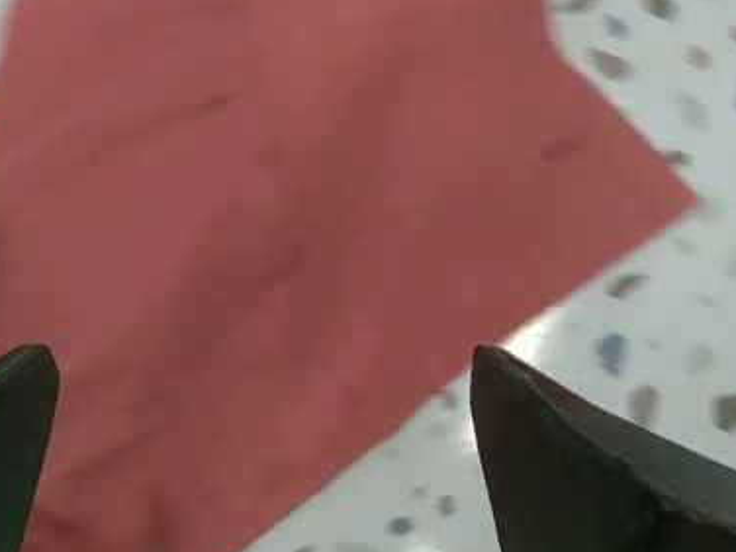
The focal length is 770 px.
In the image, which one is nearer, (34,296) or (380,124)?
(34,296)

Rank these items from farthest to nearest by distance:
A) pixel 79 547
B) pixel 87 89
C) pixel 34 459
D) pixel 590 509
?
pixel 87 89, pixel 79 547, pixel 34 459, pixel 590 509

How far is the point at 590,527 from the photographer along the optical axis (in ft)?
0.308

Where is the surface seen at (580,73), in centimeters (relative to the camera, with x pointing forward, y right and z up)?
(35.2, 9.6, 9.3)

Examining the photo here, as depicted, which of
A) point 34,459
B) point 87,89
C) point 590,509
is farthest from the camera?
point 87,89

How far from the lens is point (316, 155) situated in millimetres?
335

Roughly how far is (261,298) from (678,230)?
7.36 inches

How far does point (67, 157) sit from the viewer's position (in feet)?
1.057

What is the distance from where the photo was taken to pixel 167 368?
12.63 inches

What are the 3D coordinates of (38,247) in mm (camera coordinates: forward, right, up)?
(311, -139, 12)

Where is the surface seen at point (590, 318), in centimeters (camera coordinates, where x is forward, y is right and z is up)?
(34.1, 9.6, -1.8)

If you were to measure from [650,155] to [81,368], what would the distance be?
26.5cm

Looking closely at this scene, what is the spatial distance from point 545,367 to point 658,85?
0.459 feet

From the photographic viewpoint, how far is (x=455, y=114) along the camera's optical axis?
0.344 metres

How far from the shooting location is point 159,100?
33.1cm

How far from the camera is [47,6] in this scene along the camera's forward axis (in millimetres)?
332

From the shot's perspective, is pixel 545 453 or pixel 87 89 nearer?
pixel 545 453

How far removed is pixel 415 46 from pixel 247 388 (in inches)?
6.51

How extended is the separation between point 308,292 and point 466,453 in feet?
0.312

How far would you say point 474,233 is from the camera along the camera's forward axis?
13.40 inches

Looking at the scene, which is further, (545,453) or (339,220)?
(339,220)

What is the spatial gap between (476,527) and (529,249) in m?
0.120

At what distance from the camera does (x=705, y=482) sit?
8.6 cm
